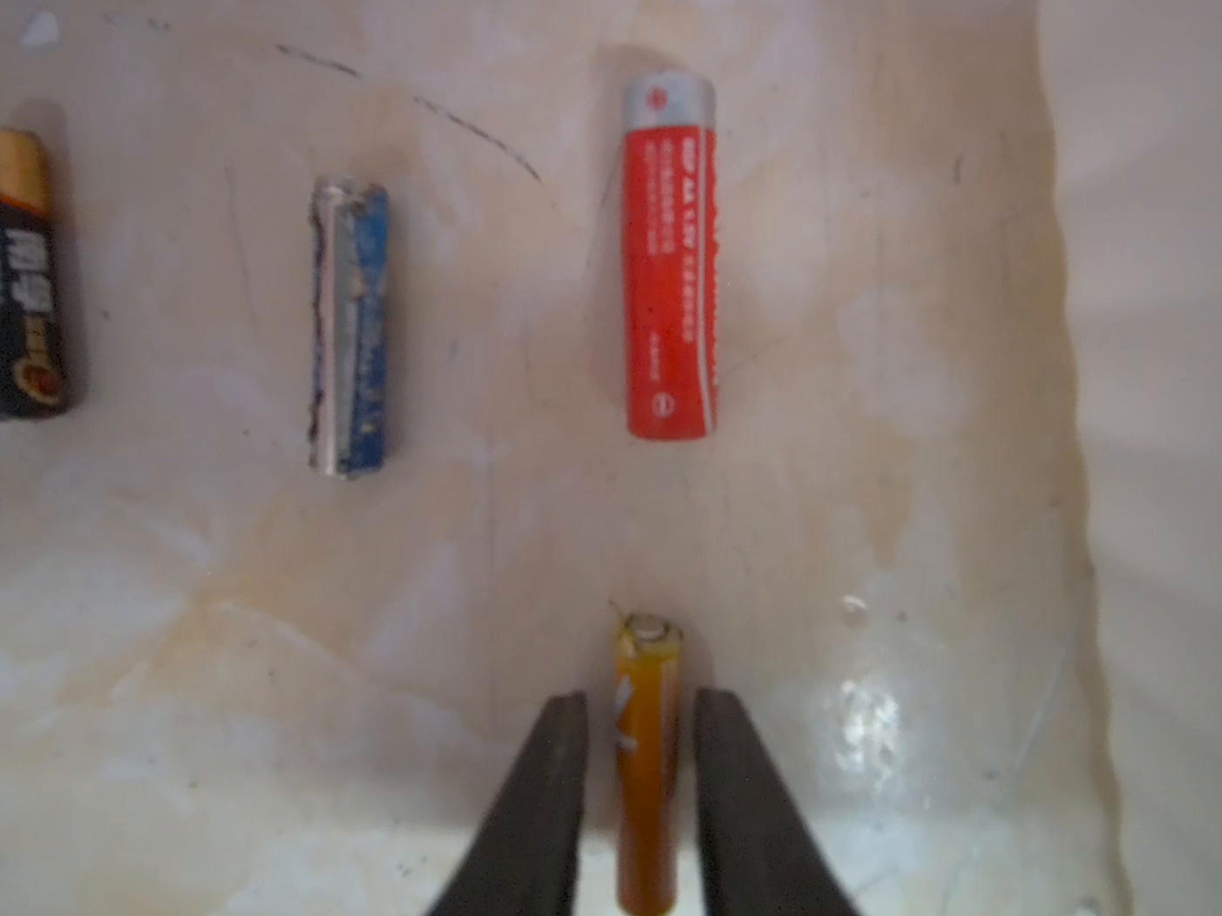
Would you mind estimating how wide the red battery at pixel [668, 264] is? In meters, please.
Approximately 0.013m.
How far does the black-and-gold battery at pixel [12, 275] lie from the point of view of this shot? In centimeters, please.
About 9.1cm.
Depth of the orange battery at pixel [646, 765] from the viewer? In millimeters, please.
Somewhere near 93mm.
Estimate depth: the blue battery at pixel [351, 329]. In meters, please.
Maybe 0.088m.
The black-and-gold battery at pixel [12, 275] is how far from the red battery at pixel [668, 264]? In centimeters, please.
Roughly 10.2cm in a straight line.
